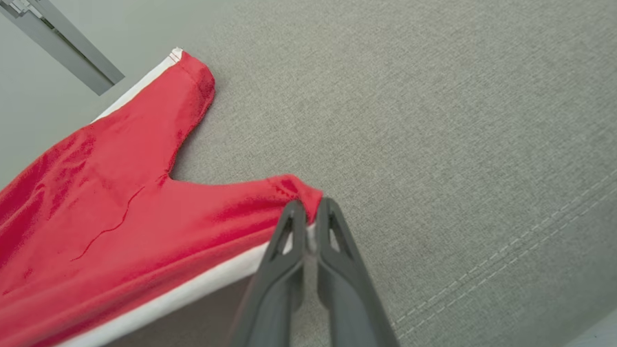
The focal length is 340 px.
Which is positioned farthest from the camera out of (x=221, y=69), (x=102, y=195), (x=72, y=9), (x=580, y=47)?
(x=72, y=9)

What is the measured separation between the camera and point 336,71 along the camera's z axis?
278 mm

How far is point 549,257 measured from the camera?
0.585 feet

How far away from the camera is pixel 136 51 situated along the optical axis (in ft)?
2.400

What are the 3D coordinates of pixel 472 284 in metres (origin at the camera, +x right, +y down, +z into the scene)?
(0.085, 0.058, 0.177)

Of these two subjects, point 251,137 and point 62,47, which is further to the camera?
point 62,47

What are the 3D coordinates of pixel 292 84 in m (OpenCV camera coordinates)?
(-0.013, -0.075, 0.289)

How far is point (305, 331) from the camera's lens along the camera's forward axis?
177mm

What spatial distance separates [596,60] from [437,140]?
0.355 feet

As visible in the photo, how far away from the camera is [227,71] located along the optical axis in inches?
13.32

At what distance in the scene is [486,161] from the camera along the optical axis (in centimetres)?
19.9

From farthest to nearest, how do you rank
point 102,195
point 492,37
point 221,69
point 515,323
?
1. point 221,69
2. point 102,195
3. point 492,37
4. point 515,323

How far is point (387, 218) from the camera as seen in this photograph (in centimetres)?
20.0

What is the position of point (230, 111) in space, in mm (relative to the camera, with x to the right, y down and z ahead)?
(-68, -54, 298)

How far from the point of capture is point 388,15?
29.6 cm

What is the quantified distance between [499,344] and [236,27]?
0.384m

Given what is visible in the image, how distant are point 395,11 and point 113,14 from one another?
62.7 centimetres

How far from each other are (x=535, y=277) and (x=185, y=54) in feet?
1.150

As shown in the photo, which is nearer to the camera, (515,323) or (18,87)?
(515,323)

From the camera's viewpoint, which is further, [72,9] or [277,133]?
[72,9]

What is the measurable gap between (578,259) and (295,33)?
28.4cm

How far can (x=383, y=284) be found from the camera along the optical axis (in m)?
0.186

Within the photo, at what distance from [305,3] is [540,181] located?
0.944 feet
